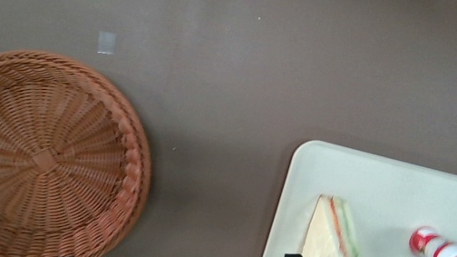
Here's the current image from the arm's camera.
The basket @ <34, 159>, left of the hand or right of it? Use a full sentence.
The side of the gripper that the basket @ <34, 159> is on is the left.
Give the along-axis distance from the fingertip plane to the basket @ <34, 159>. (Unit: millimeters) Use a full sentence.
Looking down the gripper's axis, the fingertips are behind the basket @ <34, 159> by 328 millimeters.
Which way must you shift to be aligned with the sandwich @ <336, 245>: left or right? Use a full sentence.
To line up with the sandwich @ <336, 245>, the gripper must shift right.
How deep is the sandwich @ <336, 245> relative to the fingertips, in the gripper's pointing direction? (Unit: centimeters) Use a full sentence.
Looking down the gripper's axis, the fingertips are behind the sandwich @ <336, 245> by 30.1 centimeters.
